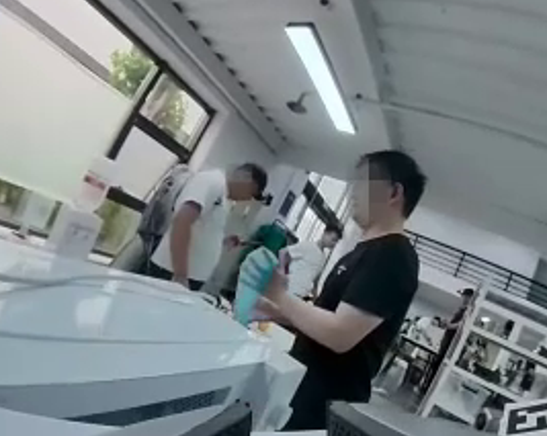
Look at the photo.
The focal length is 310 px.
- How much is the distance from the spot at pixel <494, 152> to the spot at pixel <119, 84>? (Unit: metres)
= 3.691
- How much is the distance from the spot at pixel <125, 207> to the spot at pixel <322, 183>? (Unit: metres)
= 2.928
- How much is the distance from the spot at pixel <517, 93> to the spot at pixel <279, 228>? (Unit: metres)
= 3.549
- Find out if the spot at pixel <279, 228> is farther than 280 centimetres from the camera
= yes
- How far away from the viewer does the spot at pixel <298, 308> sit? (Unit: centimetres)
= 85.5
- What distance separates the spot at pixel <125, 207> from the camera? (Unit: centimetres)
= 350.7
